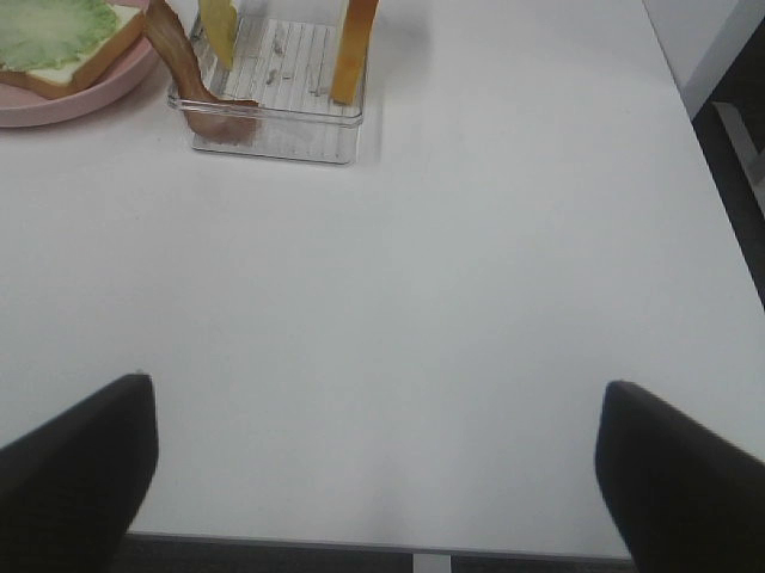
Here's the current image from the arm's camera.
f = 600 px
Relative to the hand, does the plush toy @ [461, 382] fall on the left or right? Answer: Not visible
